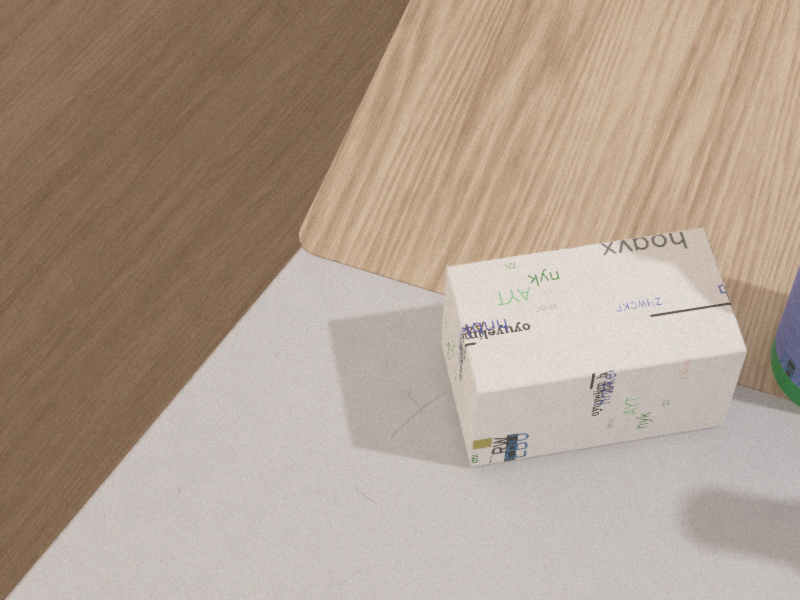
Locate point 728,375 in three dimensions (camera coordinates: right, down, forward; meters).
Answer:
(0.159, 0.037, 0.874)

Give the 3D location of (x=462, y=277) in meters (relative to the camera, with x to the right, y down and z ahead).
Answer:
(0.030, -0.011, 0.878)

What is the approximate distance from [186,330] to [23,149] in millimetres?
337

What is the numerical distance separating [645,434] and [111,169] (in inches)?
54.17

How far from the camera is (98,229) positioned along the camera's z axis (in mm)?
2133

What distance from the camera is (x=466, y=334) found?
0.860 m

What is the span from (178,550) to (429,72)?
1.078 feet

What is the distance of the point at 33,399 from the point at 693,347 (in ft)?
4.181

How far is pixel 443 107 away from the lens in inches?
40.60

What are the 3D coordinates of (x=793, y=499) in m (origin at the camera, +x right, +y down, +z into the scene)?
(0.196, 0.099, 0.898)

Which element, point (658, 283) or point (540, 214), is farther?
point (540, 214)

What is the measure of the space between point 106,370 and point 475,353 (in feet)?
4.033

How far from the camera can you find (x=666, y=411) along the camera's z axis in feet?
2.931

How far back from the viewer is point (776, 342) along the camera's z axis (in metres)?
0.926

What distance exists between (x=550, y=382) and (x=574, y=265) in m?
0.068

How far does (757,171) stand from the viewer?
39.70 inches

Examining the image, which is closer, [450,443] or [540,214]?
[450,443]

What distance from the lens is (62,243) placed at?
212.1 cm

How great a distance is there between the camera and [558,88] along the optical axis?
40.94 inches

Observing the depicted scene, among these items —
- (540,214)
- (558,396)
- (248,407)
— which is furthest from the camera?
(540,214)

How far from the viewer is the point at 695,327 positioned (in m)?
0.864

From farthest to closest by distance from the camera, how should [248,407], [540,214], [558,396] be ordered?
[540,214] > [248,407] > [558,396]

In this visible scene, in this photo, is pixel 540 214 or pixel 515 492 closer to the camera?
pixel 515 492
